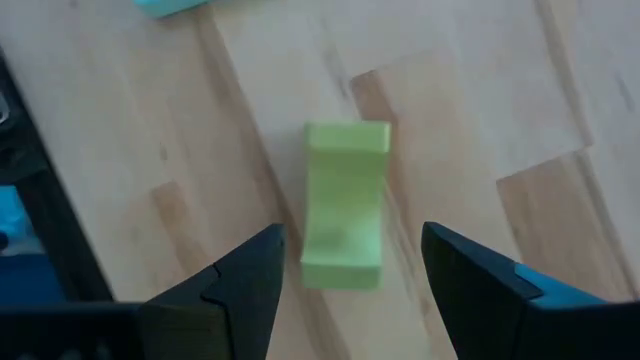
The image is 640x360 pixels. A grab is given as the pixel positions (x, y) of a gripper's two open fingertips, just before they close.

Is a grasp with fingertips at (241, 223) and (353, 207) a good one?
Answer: No

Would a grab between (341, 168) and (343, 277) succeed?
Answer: No

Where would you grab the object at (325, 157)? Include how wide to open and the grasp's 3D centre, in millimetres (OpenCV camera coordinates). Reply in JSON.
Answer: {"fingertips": [[284, 198], [402, 202]], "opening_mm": 50, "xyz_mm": [7, 8, 139]}

